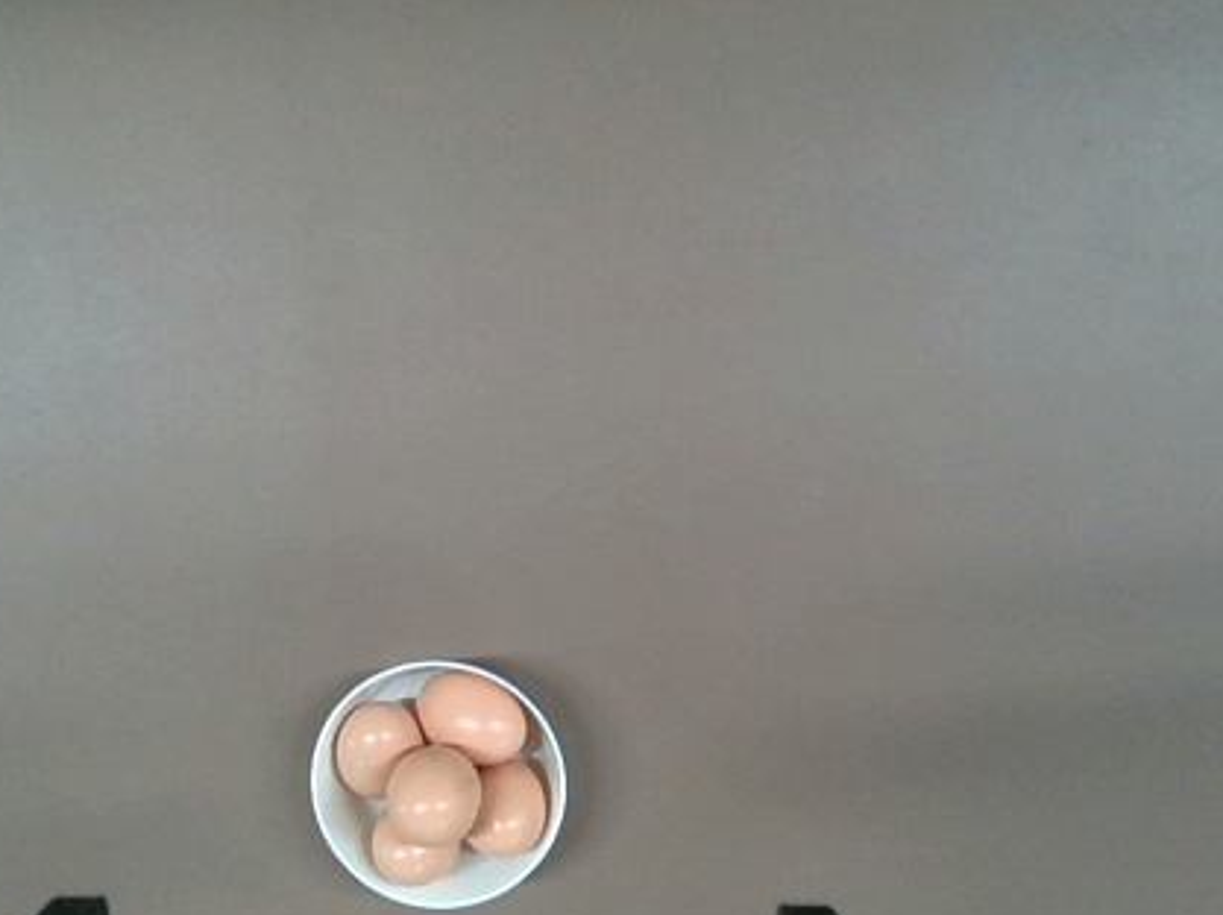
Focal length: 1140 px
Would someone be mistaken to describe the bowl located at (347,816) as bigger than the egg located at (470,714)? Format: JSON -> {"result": "no"}
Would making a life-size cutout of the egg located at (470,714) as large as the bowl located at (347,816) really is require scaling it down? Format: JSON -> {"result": "no"}
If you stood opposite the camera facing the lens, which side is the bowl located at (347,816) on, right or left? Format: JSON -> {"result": "right"}
